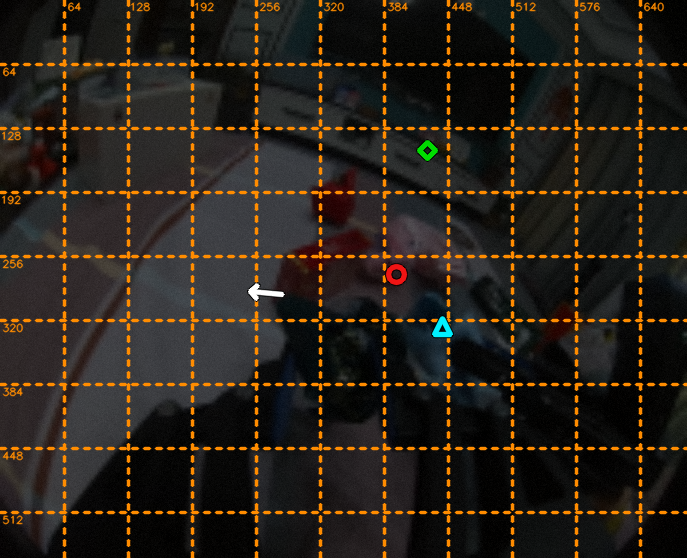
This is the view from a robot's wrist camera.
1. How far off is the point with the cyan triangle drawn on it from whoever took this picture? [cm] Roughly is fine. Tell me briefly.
That's 15 centimeters.
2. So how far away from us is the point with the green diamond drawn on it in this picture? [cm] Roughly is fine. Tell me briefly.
About 166 centimeters from the camera.
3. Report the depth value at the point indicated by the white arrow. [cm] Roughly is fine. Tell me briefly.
That's 22 centimeters.
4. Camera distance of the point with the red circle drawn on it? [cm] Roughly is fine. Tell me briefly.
Somewhere near 28 centimeters.
